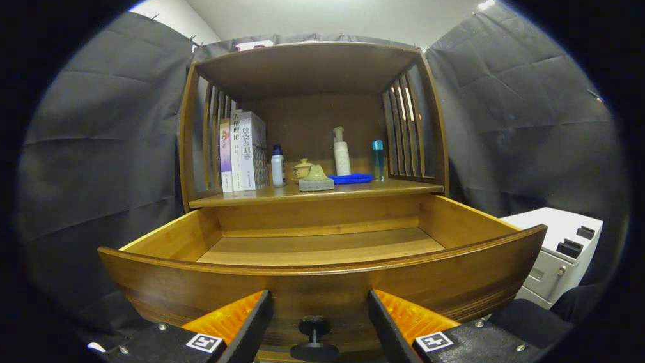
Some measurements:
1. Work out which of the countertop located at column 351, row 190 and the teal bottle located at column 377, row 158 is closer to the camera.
the countertop
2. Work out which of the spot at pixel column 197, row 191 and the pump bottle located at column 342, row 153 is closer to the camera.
the spot at pixel column 197, row 191
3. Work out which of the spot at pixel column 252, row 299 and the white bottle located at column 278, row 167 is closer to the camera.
the spot at pixel column 252, row 299
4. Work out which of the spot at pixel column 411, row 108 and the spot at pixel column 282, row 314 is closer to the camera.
the spot at pixel column 282, row 314
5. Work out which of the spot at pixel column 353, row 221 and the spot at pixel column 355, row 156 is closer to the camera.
the spot at pixel column 353, row 221
